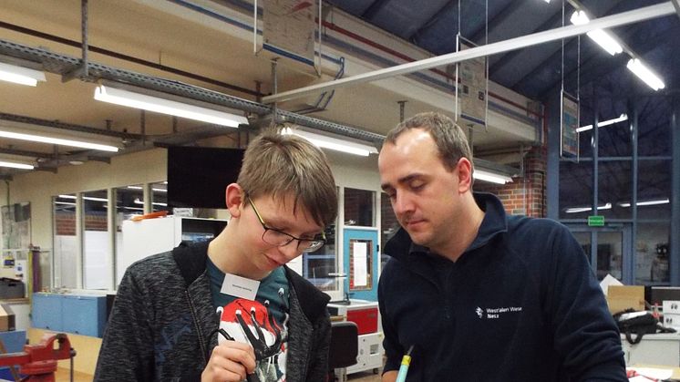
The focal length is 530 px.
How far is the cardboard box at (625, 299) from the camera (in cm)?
516.0
